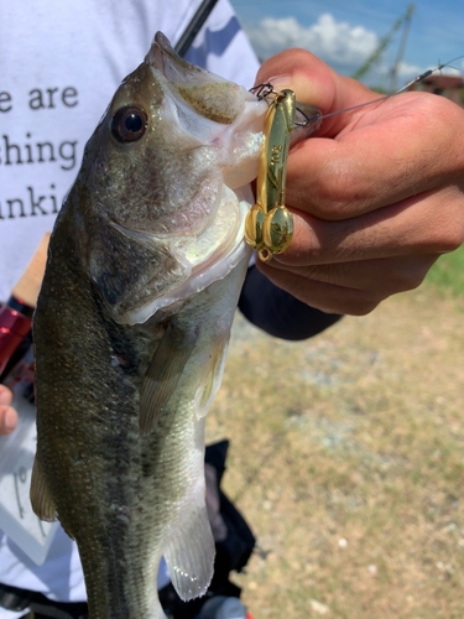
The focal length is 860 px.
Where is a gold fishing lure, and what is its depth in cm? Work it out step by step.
Pixel: (272, 182)
Edges: (265, 261), (282, 90)
Size in the image = √((282 − 265)² + (261 − 90)²) = 172 px
Physical size ≈ 6.3 cm
Distance = focal length × physical size ÷ size in the image = 860 × 6.3 ÷ 172 = 31.5 cm
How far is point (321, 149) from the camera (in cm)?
33.8
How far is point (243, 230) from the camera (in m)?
0.342
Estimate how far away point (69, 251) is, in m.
0.365
